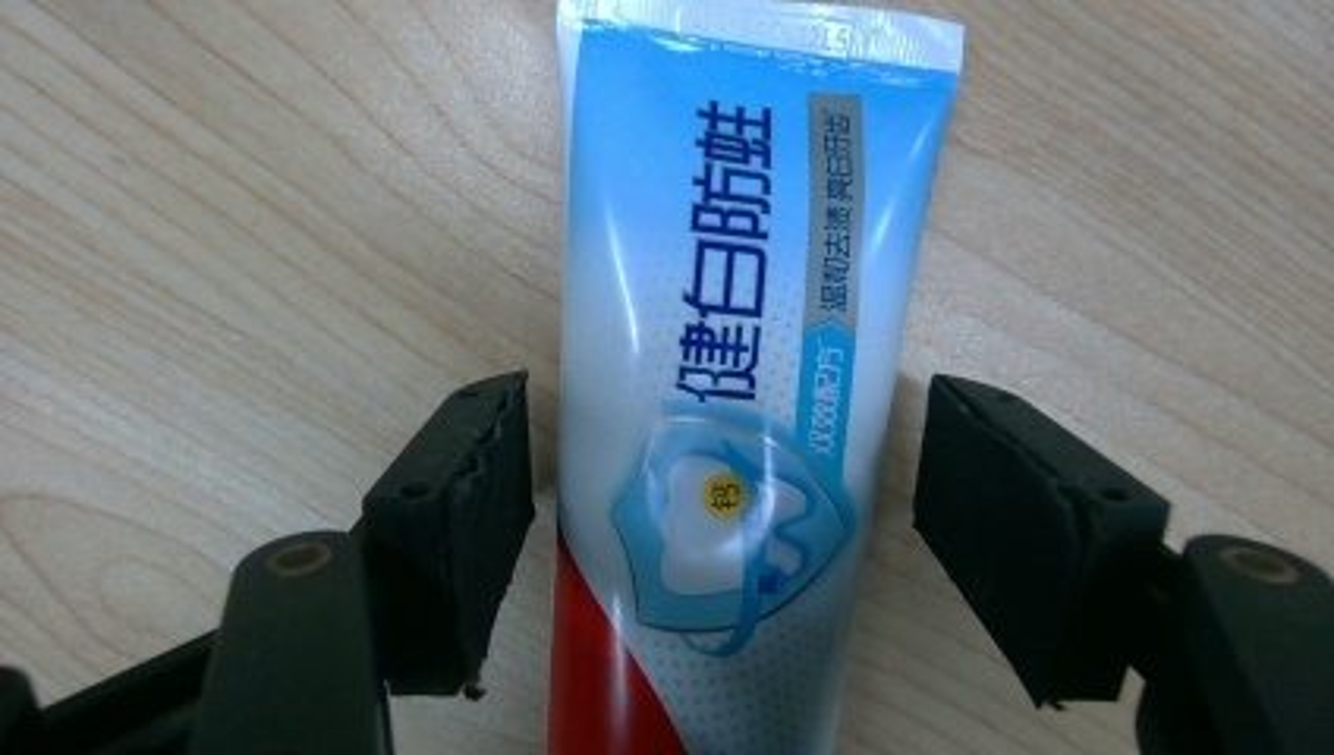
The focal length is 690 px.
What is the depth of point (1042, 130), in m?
0.105
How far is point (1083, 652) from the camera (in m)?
0.066
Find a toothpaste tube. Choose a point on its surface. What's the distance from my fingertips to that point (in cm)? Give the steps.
Where the fingertips would meet: at (719, 417), depth ≈ 11.2 cm
Toothpaste tube: at (756, 111), depth ≈ 9.5 cm
Ahead = object depth − fingertip depth = 9.5 − 11.2 = -1.7 cm
Right of the fingertips ≈ 0.4 cm
Down from the fingertips ≈ -4.3 cm
Distance = √(ahead² + right² + down²) = √((-1.7)² + 0.4² + (-4.3)²) = 4.6 cm
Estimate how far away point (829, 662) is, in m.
0.091
